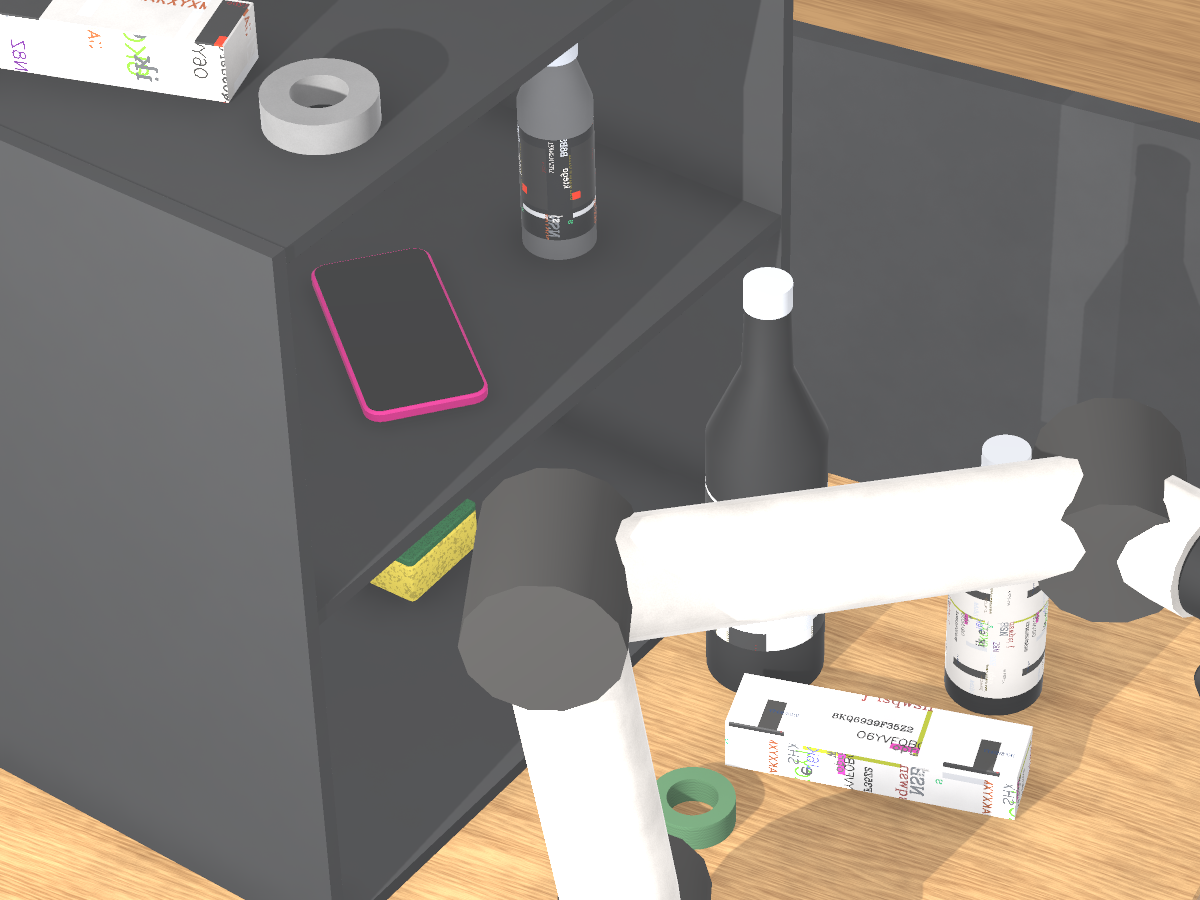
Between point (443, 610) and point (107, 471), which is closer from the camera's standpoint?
point (107, 471)

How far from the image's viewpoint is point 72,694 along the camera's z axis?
230.2cm

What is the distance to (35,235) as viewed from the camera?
2.071 metres

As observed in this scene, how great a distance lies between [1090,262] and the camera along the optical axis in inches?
110.45

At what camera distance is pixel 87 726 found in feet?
7.582

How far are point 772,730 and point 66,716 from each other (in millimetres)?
432

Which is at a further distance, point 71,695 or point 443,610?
point 443,610

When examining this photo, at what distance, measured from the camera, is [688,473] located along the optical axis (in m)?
2.590

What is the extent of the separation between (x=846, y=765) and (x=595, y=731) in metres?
0.399

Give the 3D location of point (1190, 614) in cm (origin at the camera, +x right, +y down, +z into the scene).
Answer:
(32.2, 9.0, 209.0)

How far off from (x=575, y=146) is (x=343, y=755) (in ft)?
1.337

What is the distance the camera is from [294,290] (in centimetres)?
235.2

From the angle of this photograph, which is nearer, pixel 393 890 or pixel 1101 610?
pixel 1101 610

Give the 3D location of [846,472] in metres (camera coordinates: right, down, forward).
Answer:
(0.196, 0.018, 3.043)

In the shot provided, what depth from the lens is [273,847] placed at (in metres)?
2.256

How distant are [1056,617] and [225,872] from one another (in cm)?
57.4

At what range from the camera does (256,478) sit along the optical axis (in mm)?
2067
